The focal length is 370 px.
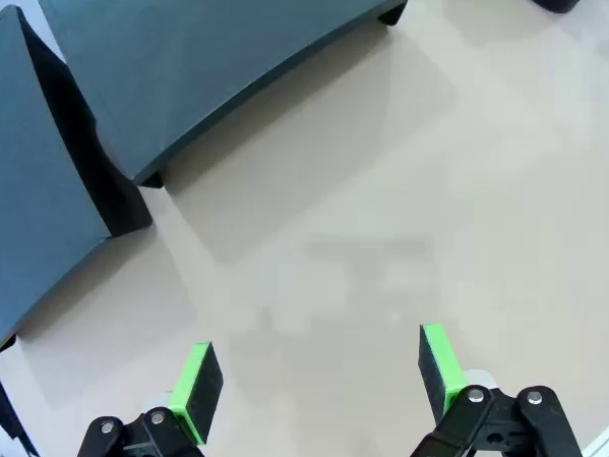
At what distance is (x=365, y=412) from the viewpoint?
22.9cm

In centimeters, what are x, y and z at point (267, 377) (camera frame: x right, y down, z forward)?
(-2.6, 10.4, 24.4)

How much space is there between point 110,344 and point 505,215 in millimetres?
323

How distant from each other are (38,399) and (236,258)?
27.8 centimetres

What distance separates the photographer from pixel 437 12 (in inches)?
10.04

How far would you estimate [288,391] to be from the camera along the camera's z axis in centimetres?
24.0

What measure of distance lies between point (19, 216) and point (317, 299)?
8.98 inches

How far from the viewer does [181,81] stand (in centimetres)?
20.7

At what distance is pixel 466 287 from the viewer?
0.747 feet

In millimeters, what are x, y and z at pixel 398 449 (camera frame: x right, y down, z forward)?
(65, 154, 221)

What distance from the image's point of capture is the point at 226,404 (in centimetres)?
24.7

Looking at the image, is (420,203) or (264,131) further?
(264,131)

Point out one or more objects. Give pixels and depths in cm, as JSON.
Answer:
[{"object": "stand", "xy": [221, 59], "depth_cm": 20.5}]

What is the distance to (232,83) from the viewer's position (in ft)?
0.673

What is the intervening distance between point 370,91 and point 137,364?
0.279 metres

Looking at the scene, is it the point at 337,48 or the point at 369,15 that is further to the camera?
the point at 337,48

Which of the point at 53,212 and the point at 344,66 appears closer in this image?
the point at 53,212

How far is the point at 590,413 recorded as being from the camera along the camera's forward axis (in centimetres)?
19.4
